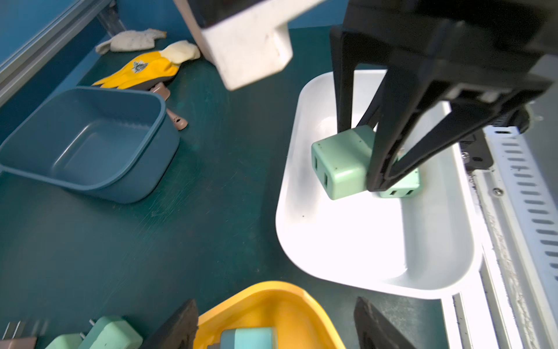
Q1. Which object has the larger distance to the gripper's fingertips, the blue bin seen at 96,143 or the yellow tray seen at 276,304?
A1. the blue bin

Q2. Can you say whether moving the gripper left would take it toward the yellow glove seen at 154,67? (yes/no)
A2. yes

Q3. In the direction the gripper is pointing, would moving 0.2m take the fingertips beyond the yellow glove seen at 154,67? (yes/no)
A3. no

Q4. In the photo, compared with the yellow tray seen at 276,304, is the yellow glove seen at 154,67 down or up?
A4. up

